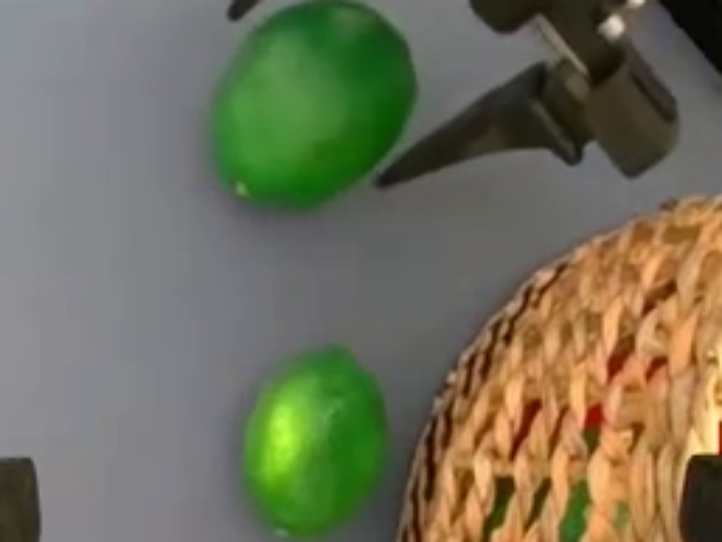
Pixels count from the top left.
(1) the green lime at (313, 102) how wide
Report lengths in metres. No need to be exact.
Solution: 0.07
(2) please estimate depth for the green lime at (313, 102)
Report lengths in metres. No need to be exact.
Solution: 0.32
